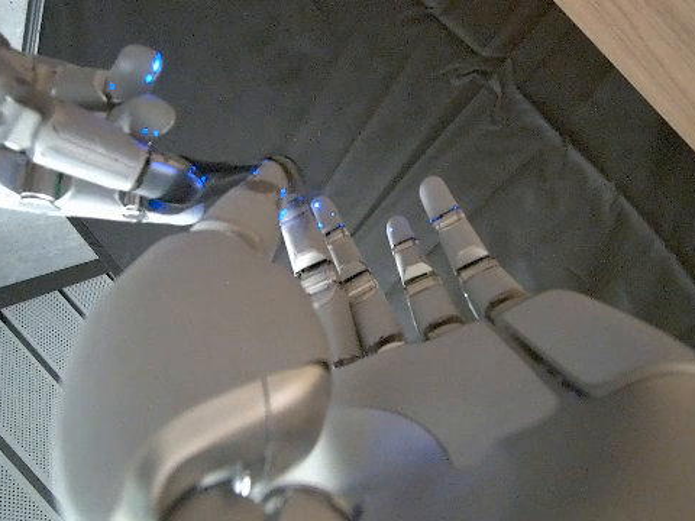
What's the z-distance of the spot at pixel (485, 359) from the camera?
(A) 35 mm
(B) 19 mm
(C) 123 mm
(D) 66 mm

(D)

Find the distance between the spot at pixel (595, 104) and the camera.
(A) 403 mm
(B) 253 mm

(A)

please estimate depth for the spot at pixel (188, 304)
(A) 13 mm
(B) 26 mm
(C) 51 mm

(C)

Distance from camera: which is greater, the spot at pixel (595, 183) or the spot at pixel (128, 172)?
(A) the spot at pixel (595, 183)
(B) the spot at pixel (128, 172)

(A)

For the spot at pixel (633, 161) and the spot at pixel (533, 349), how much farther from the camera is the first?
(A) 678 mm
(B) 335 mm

(B)

